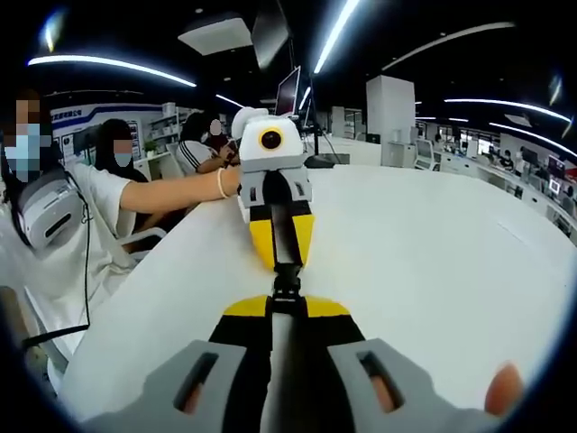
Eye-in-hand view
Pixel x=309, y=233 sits 18 centimetres from the camera.
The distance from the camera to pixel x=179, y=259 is 18 centimetres.
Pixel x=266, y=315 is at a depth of 9 centimetres.
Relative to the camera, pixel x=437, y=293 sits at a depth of 12 centimetres.
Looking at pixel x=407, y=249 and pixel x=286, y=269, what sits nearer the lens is pixel x=286, y=269.
